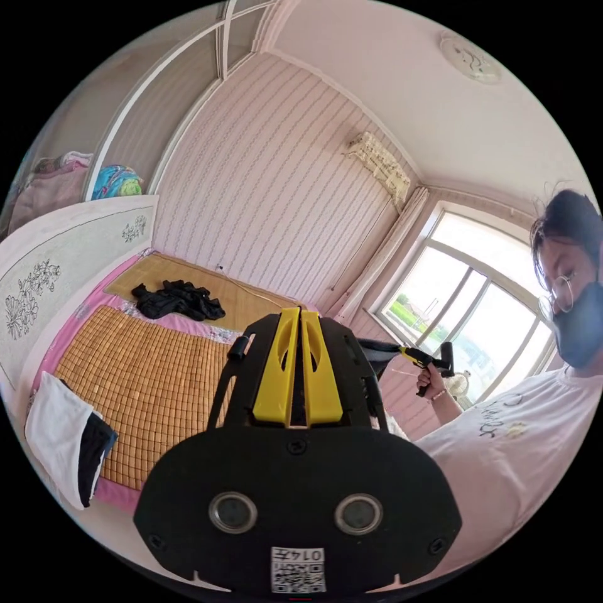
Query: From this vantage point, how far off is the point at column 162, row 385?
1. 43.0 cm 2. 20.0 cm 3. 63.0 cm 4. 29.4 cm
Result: 3. 63.0 cm
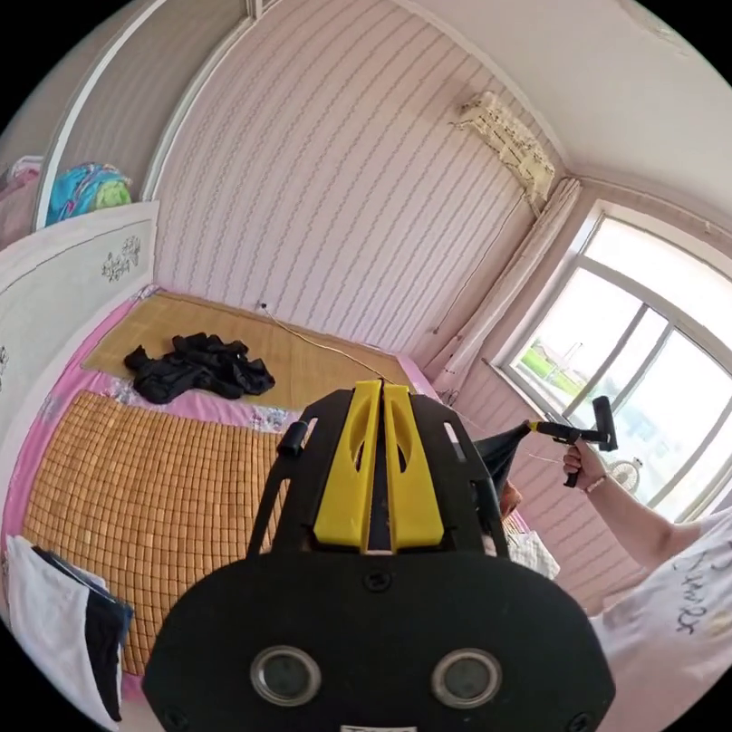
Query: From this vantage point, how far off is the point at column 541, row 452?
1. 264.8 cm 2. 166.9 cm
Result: 2. 166.9 cm
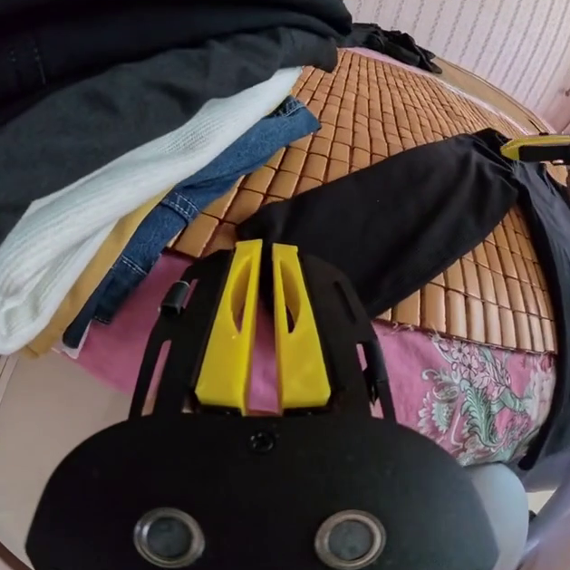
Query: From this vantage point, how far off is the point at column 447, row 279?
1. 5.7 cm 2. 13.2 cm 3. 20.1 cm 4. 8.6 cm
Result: 3. 20.1 cm
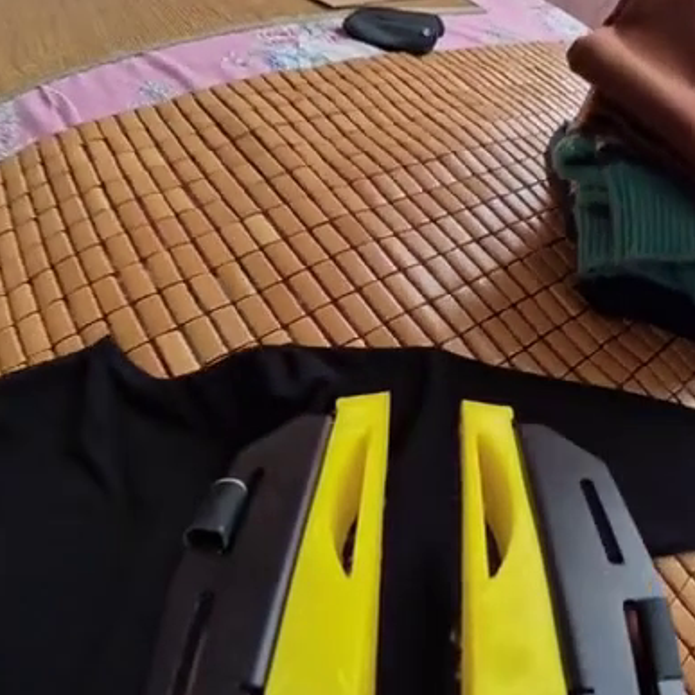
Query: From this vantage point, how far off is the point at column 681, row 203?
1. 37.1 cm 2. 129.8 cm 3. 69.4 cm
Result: 1. 37.1 cm
